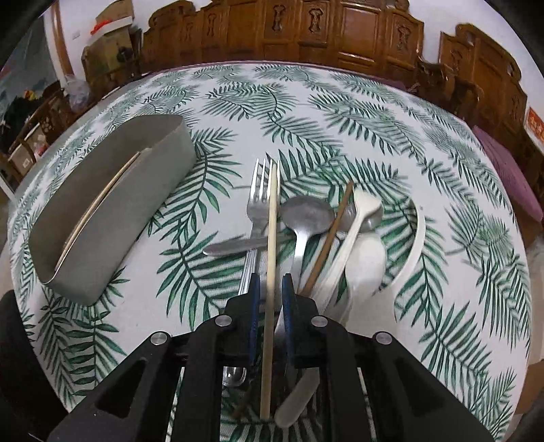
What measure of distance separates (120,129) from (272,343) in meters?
0.29

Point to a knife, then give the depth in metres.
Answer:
(234, 245), 0.157 metres

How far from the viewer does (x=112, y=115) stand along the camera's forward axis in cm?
38.6

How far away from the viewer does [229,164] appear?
21.2 cm

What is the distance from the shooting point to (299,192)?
0.608ft

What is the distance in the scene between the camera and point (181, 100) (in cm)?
34.8

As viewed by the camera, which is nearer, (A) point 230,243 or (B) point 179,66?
(A) point 230,243

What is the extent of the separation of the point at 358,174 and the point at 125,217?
22.4 cm

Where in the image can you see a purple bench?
(509, 169)

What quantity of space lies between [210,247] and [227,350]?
0.10m

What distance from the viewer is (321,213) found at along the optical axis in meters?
0.16

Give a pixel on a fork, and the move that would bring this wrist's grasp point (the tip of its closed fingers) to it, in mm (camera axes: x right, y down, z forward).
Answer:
[260,200], offset (-10, -62, 52)

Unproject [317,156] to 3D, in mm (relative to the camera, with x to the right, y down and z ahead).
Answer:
(50, -80, 215)

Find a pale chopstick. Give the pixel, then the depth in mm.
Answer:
[270, 245], 148 mm

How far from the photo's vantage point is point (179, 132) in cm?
17.0

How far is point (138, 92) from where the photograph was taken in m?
0.47

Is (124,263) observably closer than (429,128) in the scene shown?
Yes

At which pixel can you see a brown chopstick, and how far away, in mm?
(328, 242), 152 mm

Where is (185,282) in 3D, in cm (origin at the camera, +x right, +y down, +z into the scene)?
(-6.3, 3.9, 14.3)

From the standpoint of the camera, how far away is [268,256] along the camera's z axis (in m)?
0.14

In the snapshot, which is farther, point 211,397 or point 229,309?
point 229,309

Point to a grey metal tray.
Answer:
(112, 203)

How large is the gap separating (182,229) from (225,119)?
191mm
